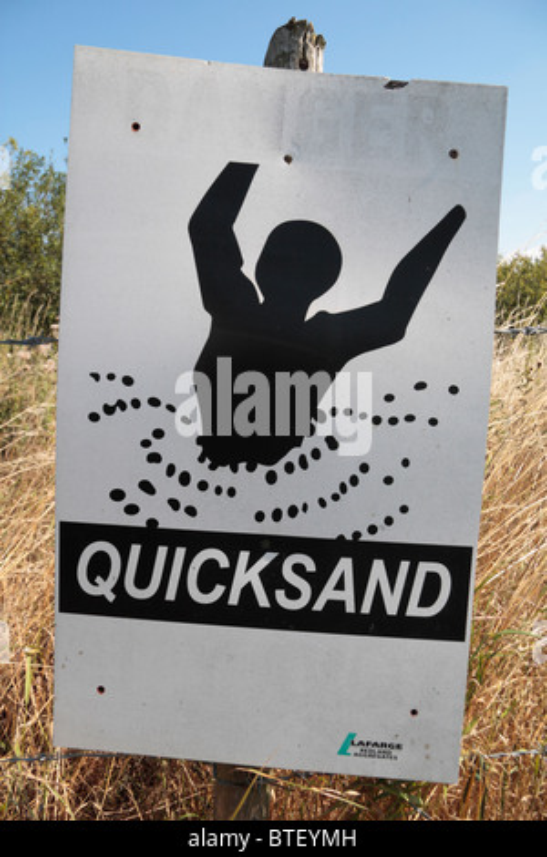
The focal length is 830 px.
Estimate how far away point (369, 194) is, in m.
0.696
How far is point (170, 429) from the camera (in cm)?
71.1
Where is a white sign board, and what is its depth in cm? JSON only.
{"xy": [214, 431], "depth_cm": 71.2}
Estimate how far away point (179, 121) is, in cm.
69.5
